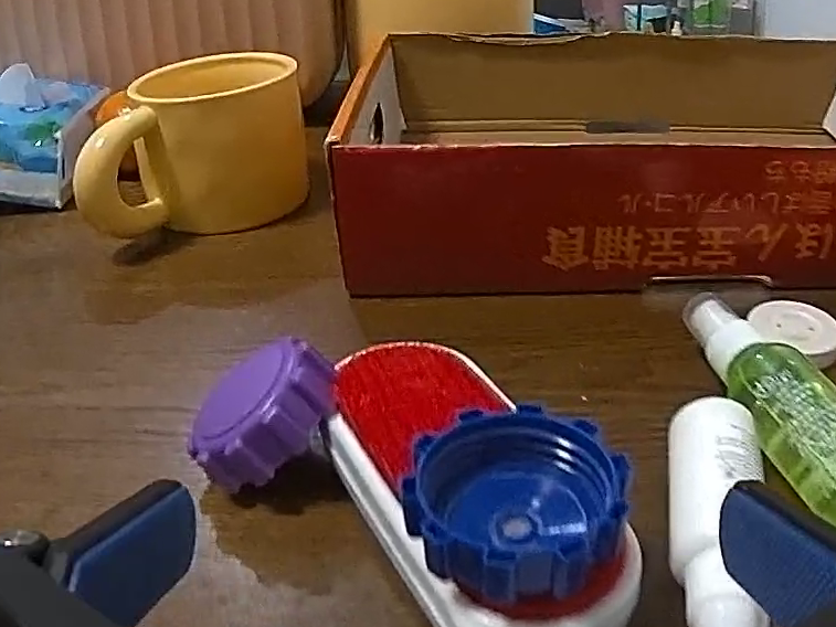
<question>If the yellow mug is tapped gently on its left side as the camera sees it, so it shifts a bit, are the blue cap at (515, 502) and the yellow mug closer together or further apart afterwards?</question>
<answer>Closer together</answer>
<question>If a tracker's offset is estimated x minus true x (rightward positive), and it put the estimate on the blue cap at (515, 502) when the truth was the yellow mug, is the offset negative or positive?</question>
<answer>Positive</answer>
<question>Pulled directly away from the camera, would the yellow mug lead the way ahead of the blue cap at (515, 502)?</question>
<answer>Yes</answer>
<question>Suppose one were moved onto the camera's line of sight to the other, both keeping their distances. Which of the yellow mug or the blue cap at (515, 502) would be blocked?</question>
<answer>The yellow mug</answer>
